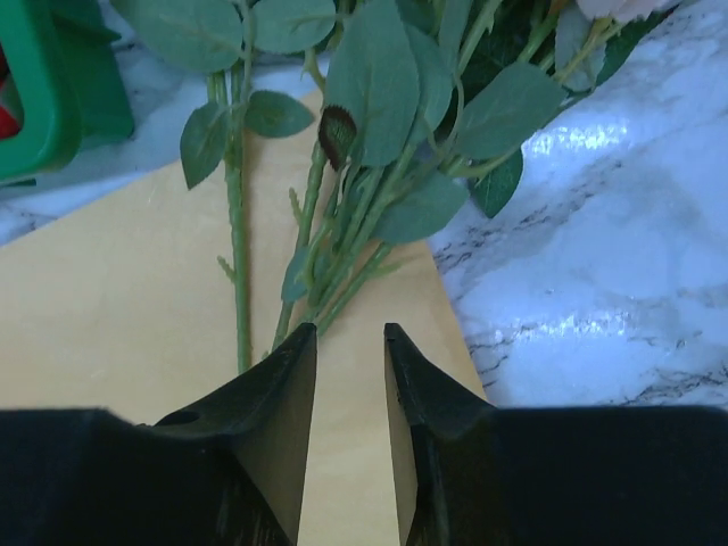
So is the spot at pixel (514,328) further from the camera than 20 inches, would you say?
No.
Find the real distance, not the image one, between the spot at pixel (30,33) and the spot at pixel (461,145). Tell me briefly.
~5.3 inches
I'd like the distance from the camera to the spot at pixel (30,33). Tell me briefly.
Depth: 5.1 inches.
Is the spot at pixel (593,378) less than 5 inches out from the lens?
No.
